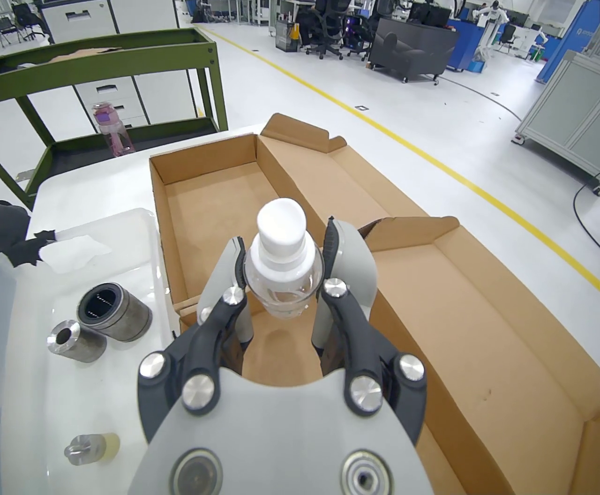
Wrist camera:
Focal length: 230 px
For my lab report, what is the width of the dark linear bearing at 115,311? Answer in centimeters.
roughly 5.7 cm

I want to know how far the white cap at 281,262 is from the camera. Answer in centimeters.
roughly 8.7 cm

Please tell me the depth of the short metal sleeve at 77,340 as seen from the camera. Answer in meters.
roughly 0.234 m

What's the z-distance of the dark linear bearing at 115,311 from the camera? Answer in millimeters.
roughly 234 mm

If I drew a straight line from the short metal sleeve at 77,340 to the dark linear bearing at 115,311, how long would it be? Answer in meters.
roughly 0.059 m

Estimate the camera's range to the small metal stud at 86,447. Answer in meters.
roughly 0.180 m

